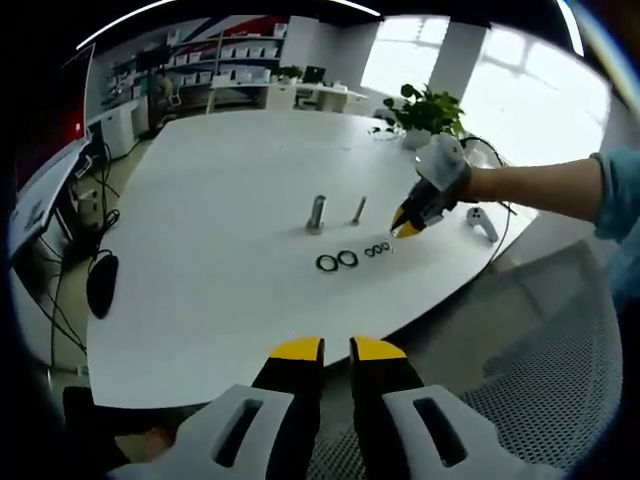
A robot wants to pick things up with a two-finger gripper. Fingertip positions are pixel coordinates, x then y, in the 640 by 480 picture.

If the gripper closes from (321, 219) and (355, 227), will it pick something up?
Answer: No

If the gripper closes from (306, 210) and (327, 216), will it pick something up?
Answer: Yes

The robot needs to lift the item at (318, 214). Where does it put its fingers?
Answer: [[304, 214], [329, 212]]

